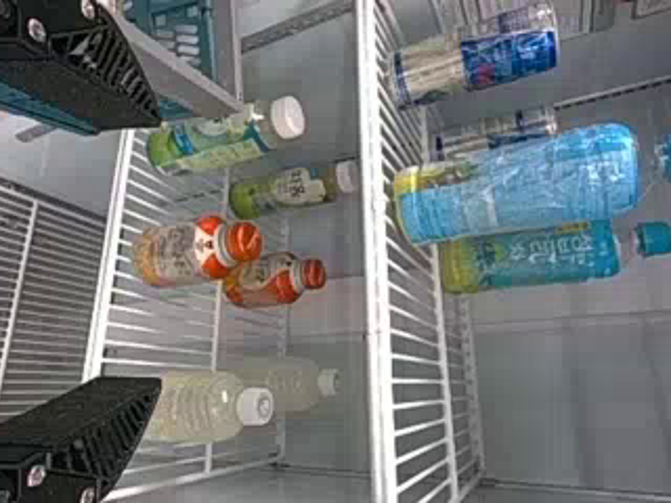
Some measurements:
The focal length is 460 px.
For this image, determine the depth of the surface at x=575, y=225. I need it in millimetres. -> 427 mm
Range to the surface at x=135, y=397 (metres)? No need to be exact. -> 0.14 m
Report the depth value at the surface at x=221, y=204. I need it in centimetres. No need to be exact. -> 65 cm
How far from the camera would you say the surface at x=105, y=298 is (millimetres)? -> 435 mm
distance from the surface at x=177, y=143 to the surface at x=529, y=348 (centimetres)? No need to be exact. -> 49 cm
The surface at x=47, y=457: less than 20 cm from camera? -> yes
